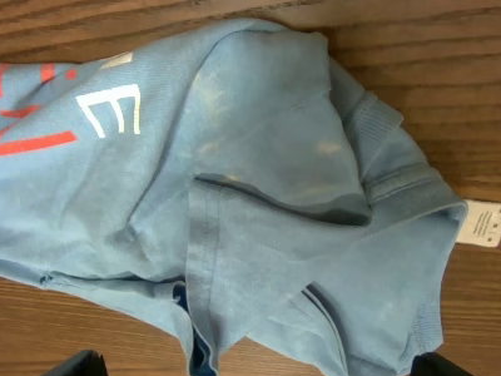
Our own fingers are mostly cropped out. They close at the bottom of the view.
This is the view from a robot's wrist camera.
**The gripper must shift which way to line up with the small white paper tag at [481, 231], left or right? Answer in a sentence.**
With the gripper as reference, the small white paper tag at [481, 231] sits to the right.

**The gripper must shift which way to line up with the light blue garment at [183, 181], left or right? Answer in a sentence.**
With the gripper as reference, the light blue garment at [183, 181] sits to the left.

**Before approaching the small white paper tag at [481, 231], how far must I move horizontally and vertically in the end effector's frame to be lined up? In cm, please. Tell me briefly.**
It's 12.1 cm to the right and 2.3 cm down.

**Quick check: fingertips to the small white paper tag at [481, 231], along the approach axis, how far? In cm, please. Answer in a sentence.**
Only counting the approach direction, the small white paper tag at [481, 231] is forward of the fingertip plane by 12.7 cm.

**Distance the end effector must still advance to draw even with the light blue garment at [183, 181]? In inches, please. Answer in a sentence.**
The forward distance from the fingertips along the gripper's pointing direction to the light blue garment at [183, 181] is 4.8 in.

